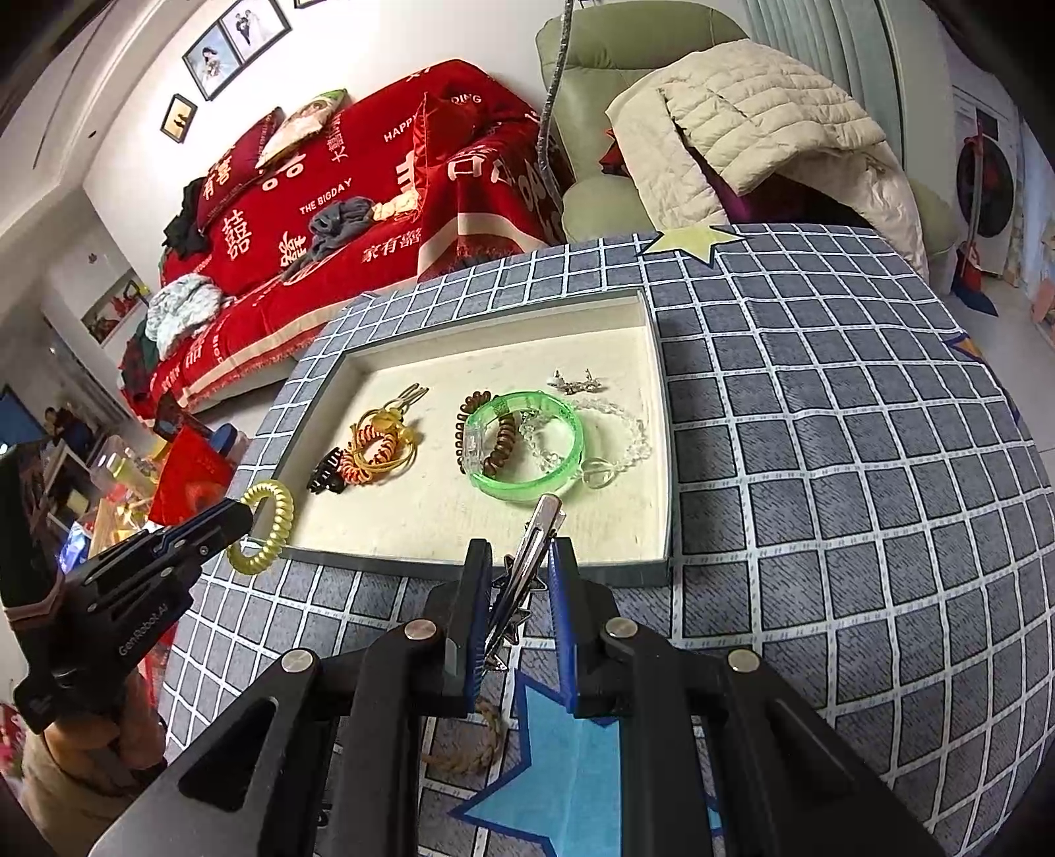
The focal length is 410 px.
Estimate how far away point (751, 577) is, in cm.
16.8
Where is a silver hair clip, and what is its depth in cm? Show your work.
Location: (591, 385)
Edges: (546, 383), (598, 381)
Apparent span = sqrt((598 - 546)^2 + (383 - 381)^2) = 52 px
Actual span: about 3.6 cm
Depth = focal length * actual span / apparent span = 410 * 3.6 / 52 = 28.4 cm
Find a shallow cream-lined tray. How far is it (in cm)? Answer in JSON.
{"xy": [419, 516], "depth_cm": 25.6}
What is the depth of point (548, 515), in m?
0.125
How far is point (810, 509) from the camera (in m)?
0.173
